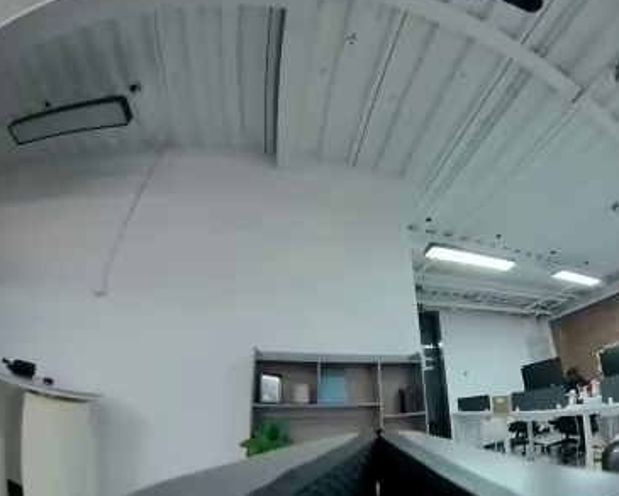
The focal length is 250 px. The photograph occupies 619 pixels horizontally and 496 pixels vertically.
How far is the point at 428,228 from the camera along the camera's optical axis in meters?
2.735

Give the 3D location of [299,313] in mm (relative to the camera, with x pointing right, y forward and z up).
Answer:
(-64, 1415, -363)

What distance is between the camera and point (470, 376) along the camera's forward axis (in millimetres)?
3456

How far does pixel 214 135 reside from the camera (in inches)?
81.87

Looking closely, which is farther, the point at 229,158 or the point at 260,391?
the point at 229,158

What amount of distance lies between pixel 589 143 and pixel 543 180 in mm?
565

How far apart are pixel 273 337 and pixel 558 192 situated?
298.9 cm

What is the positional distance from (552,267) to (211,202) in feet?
14.453

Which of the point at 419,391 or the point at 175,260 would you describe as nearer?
the point at 419,391

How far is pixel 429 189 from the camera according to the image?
226.5 centimetres

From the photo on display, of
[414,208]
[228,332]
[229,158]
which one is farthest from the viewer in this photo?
[414,208]

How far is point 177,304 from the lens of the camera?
4.574ft

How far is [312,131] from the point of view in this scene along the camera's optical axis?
1.996m

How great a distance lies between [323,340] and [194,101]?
1.915 m

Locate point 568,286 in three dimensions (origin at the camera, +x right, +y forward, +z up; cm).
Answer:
(483.7, 324.6, -47.8)

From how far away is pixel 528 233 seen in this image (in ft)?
8.157

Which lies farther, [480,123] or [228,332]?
[480,123]

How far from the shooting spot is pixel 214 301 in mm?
1419

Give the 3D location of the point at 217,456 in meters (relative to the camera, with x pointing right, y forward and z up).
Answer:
(-0.496, 0.976, -0.950)

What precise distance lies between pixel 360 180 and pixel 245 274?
1180 mm

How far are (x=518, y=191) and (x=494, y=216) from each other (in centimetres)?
42.4

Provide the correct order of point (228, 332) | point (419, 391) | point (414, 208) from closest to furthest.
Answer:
point (419, 391) < point (228, 332) < point (414, 208)

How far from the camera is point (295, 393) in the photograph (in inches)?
42.68
